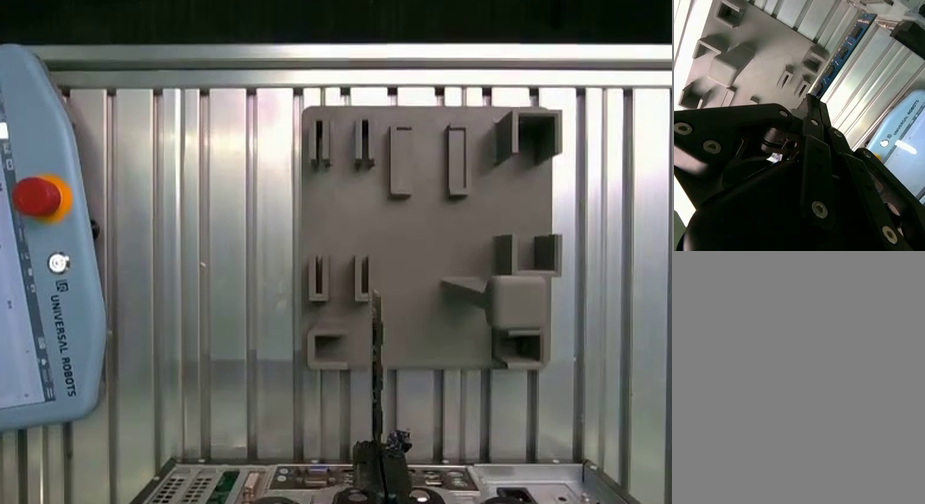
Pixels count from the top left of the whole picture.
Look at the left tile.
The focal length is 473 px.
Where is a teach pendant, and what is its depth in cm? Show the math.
Pixel: (29, 235)
Edges: (38, 58), (38, 425)
Apparent size = 425 - 58 = 367 px
True size ~ 28.4 cm
Distance from the camera = focal length * true size / apparent size = 473 * 28.4 / 367 = 36.6 cm
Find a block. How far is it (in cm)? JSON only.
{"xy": [427, 174], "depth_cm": 38.5}
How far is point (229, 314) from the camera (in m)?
0.396
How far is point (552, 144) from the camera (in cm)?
35.5
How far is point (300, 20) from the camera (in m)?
1.177
